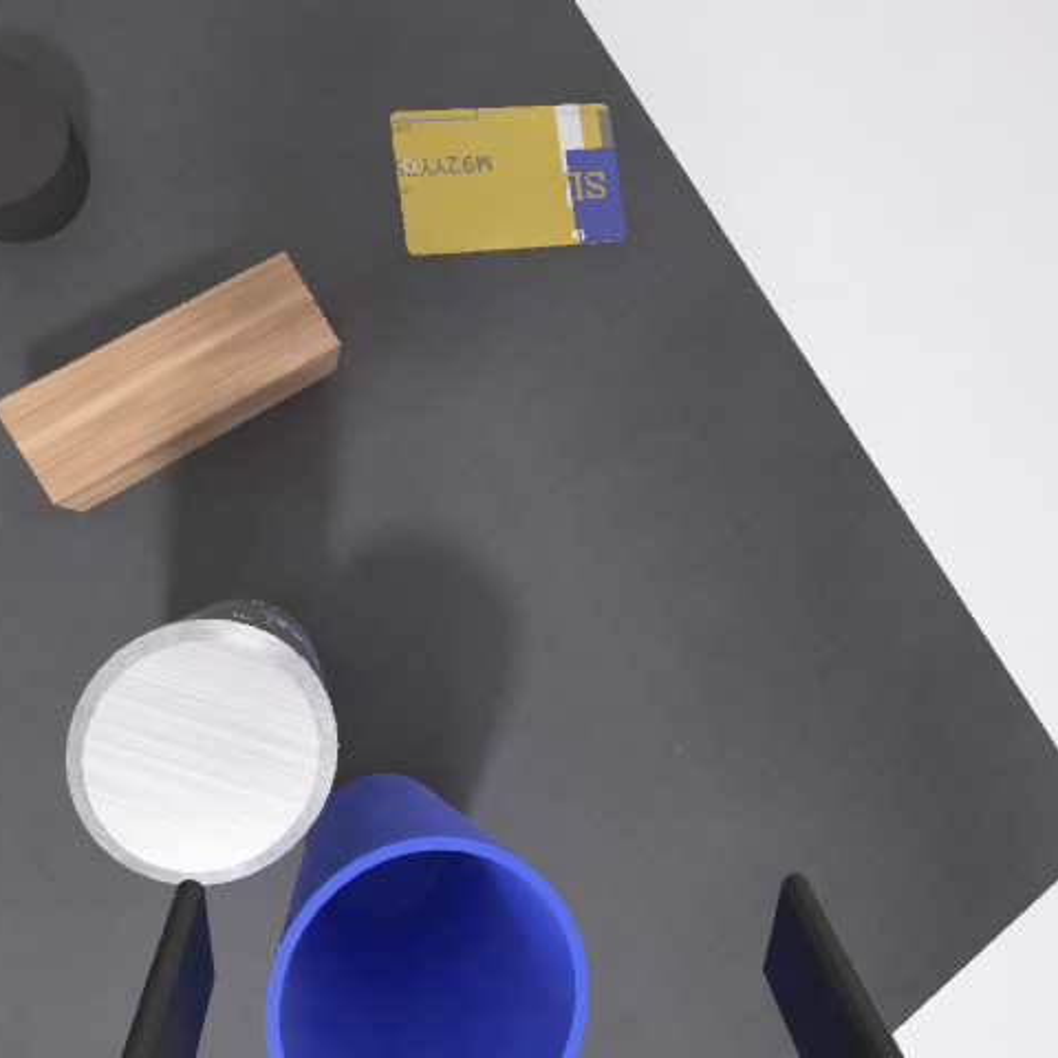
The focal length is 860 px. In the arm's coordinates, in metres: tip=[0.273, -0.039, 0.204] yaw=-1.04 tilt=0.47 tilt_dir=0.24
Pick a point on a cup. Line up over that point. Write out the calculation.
Cup: pixel (419, 940)
Spot straight below the gripper: (363, 698)
Error right in the picture ≈ 0.017 m
Error up in the picture ≈ -0.075 m
Picture right, in the arm's axes = (cos(yaw), sin(yaw)) = (cos(-1.04), sin(-1.04)) = (0.506, -0.862)
Picture up, in the arm's axes = (-sin(yaw), cos(yaw)) = (0.862, 0.506)
Move = error right · picture right + error up · picture up = 0.017 · (0.506, -0.862) + (-0.075) · (0.862, 0.506) = (-0.056, -0.053) m
Target = tip + move = (0.273, -0.039) + (-0.056, -0.053) = (0.217, -0.092) m
Length of the move = √((-0.056)² + (-0.053)²) = 0.077 m
Lined up before the move (within 0.02 m)? 0.077 ≥ 0.02, so no
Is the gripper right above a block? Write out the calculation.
Block: pixel (170, 384)
Spot straight below the gripper: (363, 698)
Error right in the picture ≈ -0.063 m
Error up in the picture ≈ 0.103 m
Picture right, in the arm's axes = (cos(yaw), sin(yaw)) = (cos(-1.04), sin(-1.04)) = (0.506, -0.862)
Picture up, in the arm's axes = (-sin(yaw), cos(yaw)) = (0.862, 0.506)
Move = error right · picture right + error up · picture up = -0.063 · (0.506, -0.862) + 0.103 · (0.862, 0.506) = (0.057, 0.106) m
Target = tip + move = (0.273, -0.039) + (0.057, 0.106) = (0.330, 0.067) m
Length of the move = √(0.057² + 0.106²) = 0.120 m
Lined up (within 0.02 m)? 0.120 ≥ 0.02, so no
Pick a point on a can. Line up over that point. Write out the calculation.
Can: pixel (206, 746)
Spot straight below the gripper: (363, 698)
Error right in the picture ≈ -0.042 m
Error up in the picture ≈ 0.011 m (measured parallel to the ground, though from here the point appears below the landing spot)
Picture right, in the arm's axes = (cos(yaw), sin(yaw)) = (cos(-1.04), sin(-1.04)) = (0.506, -0.862)
Picture up, in the arm's axes = (-sin(yaw), cos(yaw)) = (0.862, 0.506)
Move = error right · picture right + error up · picture up = -0.042 · (0.506, -0.862) + 0.011 · (0.862, 0.506) = (-0.012, 0.042) m
Target = tip + move = (0.273, -0.039) + (-0.012, 0.042) = (0.261, 0.003) m
Length of the move = √((-0.012)² + 0.042²) = 0.044 m
Lined up before the move (within 0.02 m)? 0.044 ≥ 0.02, so no
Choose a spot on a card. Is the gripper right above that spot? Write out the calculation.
Card: pixel (508, 177)
Spot straight below the gripper: (363, 698)
Error right in the picture ≈ 0.054 m
Error up in the picture ≈ 0.194 m
Picture right, in the arm's axes = (cos(yaw), sin(yaw)) = (cos(-1.04), sin(-1.04)) = (0.506, -0.862)
Picture up, in the arm's axes = (-sin(yaw), cos(yaw)) = (0.862, 0.506)
Move = error right · picture right + error up · picture up = 0.054 · (0.506, -0.862) + 0.194 · (0.862, 0.506) = (0.195, 0.052) m
Target = tip + move = (0.273, -0.039) + (0.195, 0.052) = (0.468, 0.013) m
Length of the move = √(0.195² + 0.052²) = 0.202 m
Lined up (within 0.02 m)? 0.202 ≥ 0.02, so no
